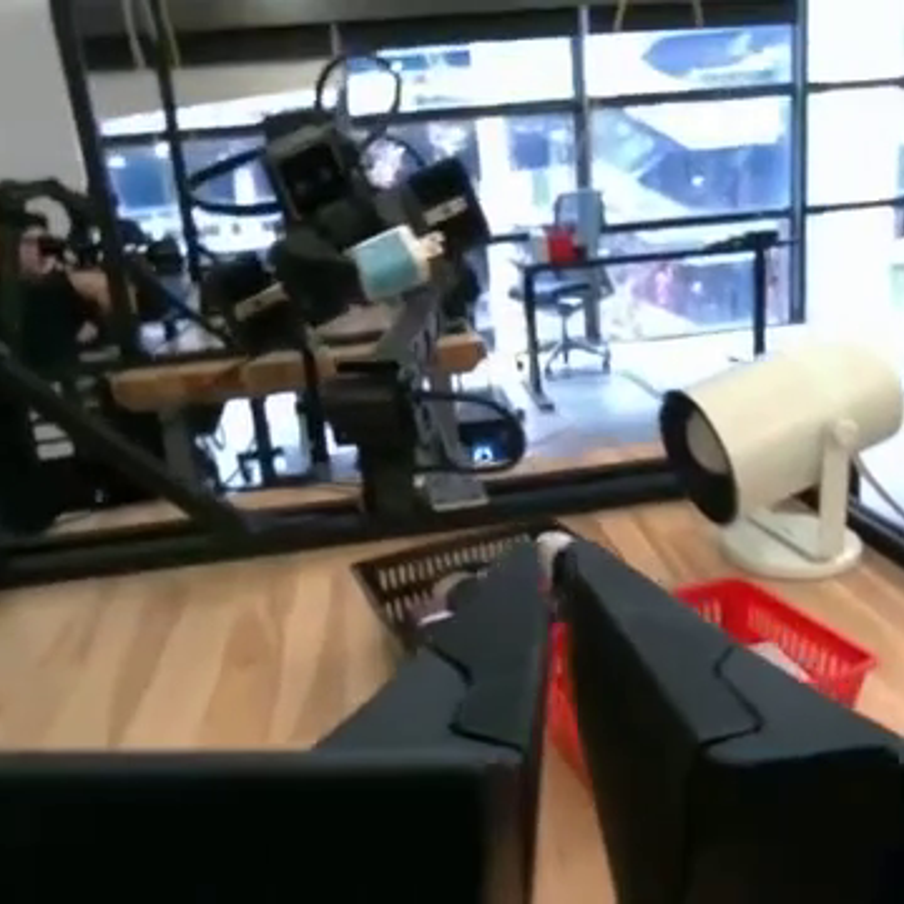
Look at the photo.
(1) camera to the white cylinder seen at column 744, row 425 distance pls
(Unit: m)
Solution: 0.56
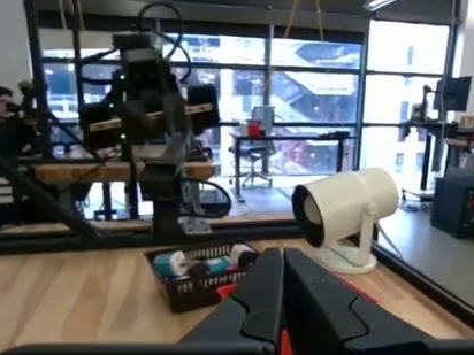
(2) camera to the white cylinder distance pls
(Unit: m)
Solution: 0.58
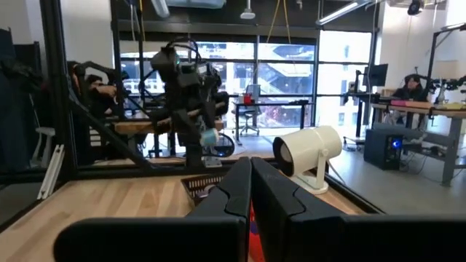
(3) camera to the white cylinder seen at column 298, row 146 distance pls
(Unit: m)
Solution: 0.58
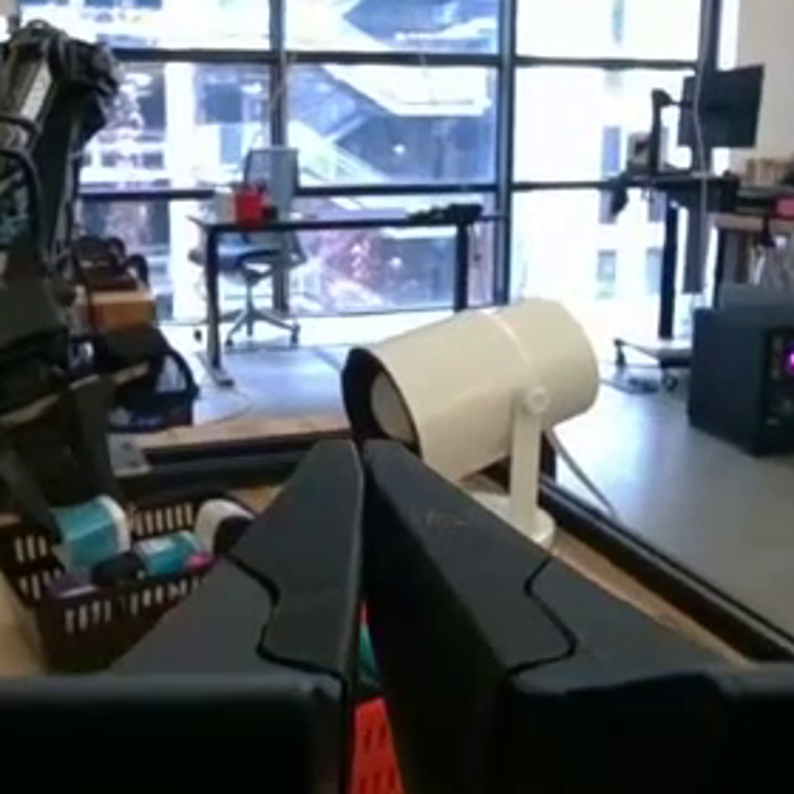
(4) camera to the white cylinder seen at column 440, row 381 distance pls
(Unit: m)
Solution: 0.59
